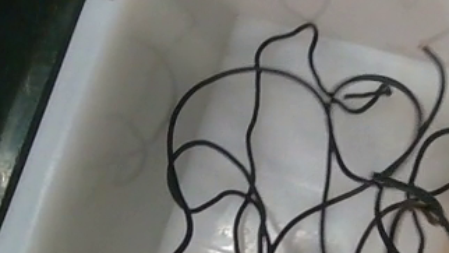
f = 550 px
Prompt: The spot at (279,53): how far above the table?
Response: 0 mm

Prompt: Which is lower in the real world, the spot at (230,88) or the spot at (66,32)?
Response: the spot at (230,88)

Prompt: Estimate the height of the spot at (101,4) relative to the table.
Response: 76 mm

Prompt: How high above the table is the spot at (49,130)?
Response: 76 mm

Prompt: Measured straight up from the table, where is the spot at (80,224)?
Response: 60 mm

